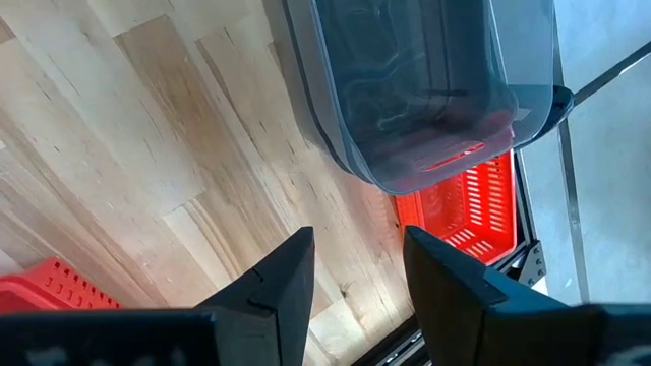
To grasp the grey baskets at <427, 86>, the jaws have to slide right.
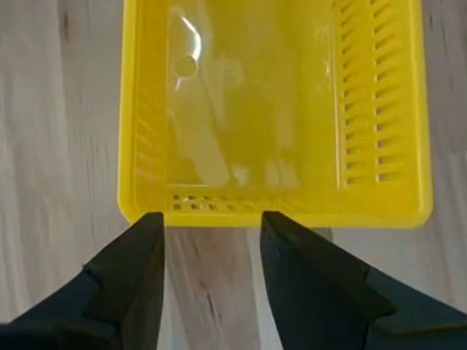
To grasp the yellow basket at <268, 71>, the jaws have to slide right.
